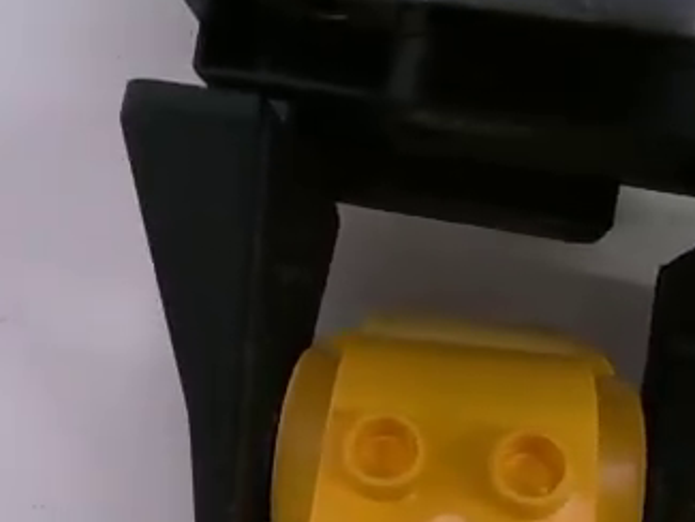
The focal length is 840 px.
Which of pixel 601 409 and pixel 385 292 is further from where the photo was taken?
pixel 385 292

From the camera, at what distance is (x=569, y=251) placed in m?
0.181

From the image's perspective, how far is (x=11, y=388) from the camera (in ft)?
0.561

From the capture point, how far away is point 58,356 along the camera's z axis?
0.175m

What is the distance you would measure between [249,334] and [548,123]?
47 millimetres

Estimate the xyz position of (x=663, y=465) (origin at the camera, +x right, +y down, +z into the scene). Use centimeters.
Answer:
(4.6, 2.9, 11.8)

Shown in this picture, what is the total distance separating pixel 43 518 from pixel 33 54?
131 millimetres

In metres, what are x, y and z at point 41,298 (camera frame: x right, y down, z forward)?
(-0.067, 0.008, 0.183)

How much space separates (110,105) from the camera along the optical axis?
0.216 m

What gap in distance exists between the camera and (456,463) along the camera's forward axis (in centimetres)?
9.4

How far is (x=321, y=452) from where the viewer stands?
3.87 inches

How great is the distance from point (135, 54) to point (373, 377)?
15.3 centimetres

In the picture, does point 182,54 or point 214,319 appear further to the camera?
point 182,54

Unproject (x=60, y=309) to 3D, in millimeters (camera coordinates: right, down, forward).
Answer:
(-63, 11, 182)

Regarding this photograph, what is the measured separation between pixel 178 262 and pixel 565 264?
0.096 m

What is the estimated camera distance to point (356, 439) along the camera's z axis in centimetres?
9.6

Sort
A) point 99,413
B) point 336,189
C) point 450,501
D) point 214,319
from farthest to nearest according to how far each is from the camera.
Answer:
point 99,413, point 336,189, point 214,319, point 450,501

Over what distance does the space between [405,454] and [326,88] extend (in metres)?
0.047

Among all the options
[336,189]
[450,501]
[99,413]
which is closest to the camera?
[450,501]

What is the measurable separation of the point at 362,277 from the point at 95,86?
0.304 feet

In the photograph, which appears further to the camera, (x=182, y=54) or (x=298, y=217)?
(x=182, y=54)

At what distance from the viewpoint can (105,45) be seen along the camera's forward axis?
0.750ft

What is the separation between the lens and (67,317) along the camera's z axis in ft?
0.591
